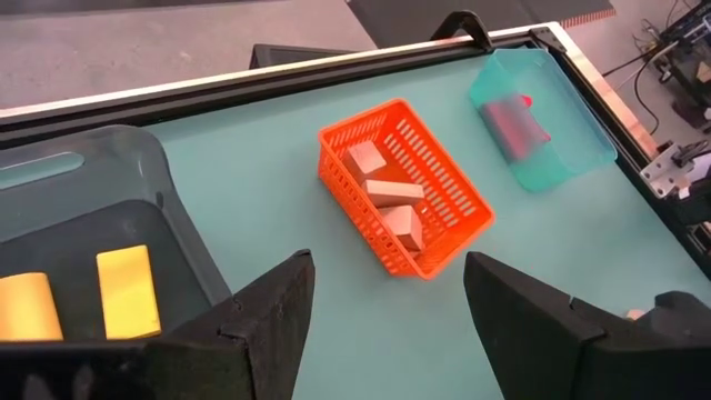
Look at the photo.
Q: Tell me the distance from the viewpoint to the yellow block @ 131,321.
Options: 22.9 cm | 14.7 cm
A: 22.9 cm
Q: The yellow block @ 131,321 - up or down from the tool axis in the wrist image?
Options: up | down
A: down
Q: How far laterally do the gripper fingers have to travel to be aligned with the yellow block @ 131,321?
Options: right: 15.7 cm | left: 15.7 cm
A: left: 15.7 cm
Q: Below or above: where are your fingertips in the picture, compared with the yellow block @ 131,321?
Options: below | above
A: above
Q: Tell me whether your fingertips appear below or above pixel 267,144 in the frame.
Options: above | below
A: below
